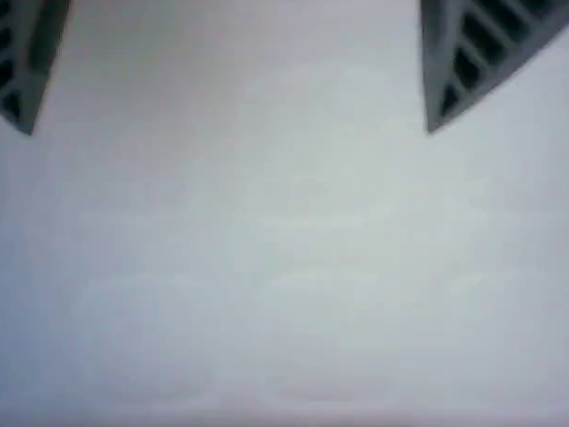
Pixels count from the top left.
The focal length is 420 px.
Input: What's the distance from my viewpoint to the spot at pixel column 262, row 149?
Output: ~29.8 cm
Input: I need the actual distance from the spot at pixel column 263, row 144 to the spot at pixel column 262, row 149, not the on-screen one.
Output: ~0.4 cm
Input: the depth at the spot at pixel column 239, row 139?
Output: ~29.7 cm
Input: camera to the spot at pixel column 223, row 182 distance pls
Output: ~29.0 cm
